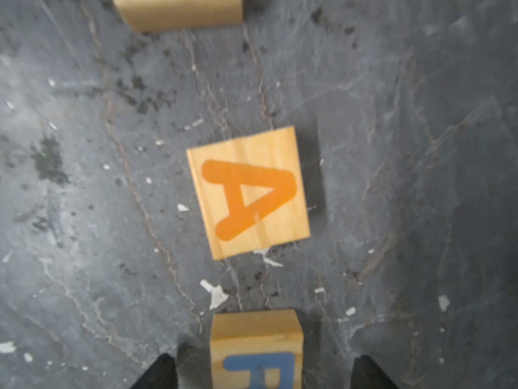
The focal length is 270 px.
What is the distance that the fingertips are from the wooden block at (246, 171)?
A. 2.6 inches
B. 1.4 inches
A
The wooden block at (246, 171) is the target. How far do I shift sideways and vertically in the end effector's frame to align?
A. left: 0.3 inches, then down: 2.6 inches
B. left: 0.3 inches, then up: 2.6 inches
B
